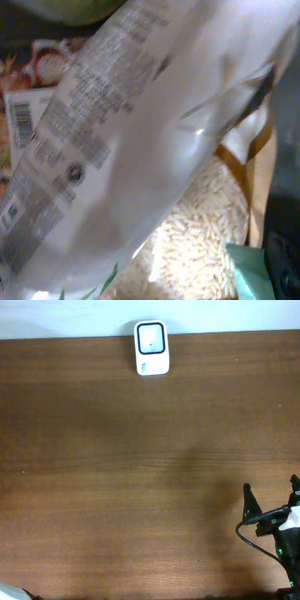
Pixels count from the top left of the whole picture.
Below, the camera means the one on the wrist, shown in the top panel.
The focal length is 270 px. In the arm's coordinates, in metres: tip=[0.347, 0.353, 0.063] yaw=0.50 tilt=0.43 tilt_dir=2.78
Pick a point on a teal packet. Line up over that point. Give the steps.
Teal packet: pixel (245, 275)
Where the gripper would land: (130, 246)
Offset right in the image ≈ 0.040 m
Offset up in the image ≈ -0.012 m
Image right, in the arm's axes = (cos(yaw), sin(yaw)) = (cos(0.50), sin(0.50)) = (0.878, 0.479)
Image up, in the arm's axes = (-sin(yaw), cos(yaw)) = (-0.479, 0.878)
Move = offset right · image right + offset up · image up = 0.040 · (0.878, 0.479) + (-0.012) · (-0.479, 0.878) = (0.041, 0.009) m
Goal = tip + move = (0.347, 0.353) + (0.041, 0.009) = (0.388, 0.362) m
Length of the move = √(0.041² + 0.009²) = 0.042 m
Lined up already (within 0.02 m)? 0.042 ≥ 0.02, so no
